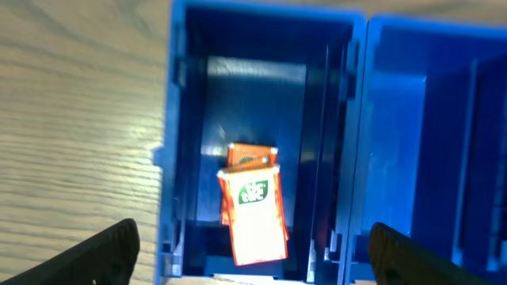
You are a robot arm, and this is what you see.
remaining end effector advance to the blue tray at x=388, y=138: 13 centimeters.
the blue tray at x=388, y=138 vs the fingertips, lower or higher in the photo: Higher.
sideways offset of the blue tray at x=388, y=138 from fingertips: Right: 11 centimeters.
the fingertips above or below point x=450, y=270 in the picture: Above.
